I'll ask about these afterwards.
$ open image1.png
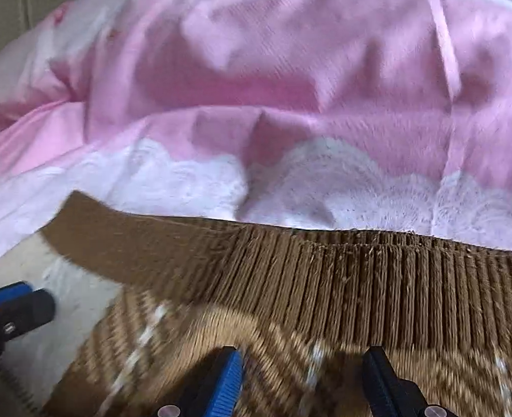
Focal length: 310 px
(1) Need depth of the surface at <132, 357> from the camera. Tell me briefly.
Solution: Close to 4.2 in.
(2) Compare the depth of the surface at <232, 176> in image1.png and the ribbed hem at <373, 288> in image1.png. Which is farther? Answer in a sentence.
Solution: The surface at <232, 176> in image1.png is deeper.
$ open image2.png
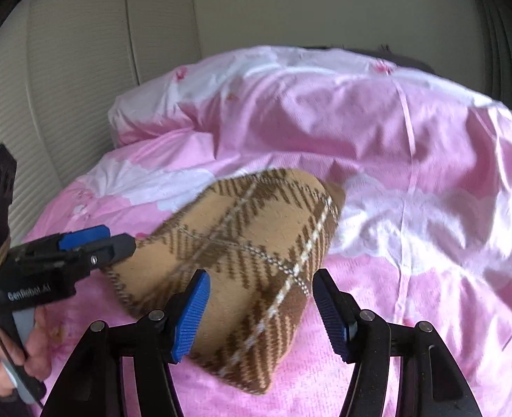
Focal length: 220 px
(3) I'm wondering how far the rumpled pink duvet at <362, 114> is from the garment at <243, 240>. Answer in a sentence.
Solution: I get 10.7 in.
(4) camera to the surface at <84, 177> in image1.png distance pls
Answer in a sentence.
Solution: It's about 9.0 in away.
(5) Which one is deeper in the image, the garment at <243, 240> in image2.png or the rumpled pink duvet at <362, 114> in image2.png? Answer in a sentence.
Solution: The rumpled pink duvet is further away.
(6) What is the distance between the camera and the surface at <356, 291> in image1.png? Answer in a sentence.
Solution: I'd say 4.7 in.
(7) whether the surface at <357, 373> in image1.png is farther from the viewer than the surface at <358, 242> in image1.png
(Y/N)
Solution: N
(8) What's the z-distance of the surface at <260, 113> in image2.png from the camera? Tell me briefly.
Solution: 15.7 in, roughly.
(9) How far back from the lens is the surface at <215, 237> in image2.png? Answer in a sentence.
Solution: It's roughly 7.7 in from the lens.
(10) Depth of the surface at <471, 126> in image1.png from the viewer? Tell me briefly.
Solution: 5.0 in, roughly.
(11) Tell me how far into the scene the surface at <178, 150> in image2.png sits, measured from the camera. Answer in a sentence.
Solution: That's 18.7 in.
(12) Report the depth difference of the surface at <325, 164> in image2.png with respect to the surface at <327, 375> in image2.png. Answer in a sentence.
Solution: The surface at <325, 164> in image2.png sits 6.6 in further back.
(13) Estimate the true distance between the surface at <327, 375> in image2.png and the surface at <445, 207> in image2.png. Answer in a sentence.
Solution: They're about 9.8 in apart.
